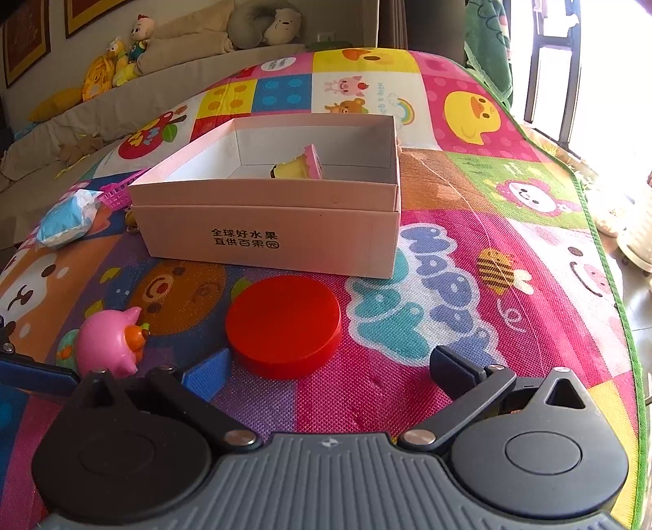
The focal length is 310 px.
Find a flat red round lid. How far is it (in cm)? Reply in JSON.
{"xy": [284, 322], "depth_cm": 15.6}
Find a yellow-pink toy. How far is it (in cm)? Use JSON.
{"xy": [300, 166], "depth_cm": 24.5}
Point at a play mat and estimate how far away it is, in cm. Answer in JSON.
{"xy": [469, 326], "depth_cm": 16.6}
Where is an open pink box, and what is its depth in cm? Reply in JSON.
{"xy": [269, 241], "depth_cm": 19.4}
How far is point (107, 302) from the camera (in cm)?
19.1
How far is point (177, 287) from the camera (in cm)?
20.2
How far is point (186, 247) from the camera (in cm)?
21.1
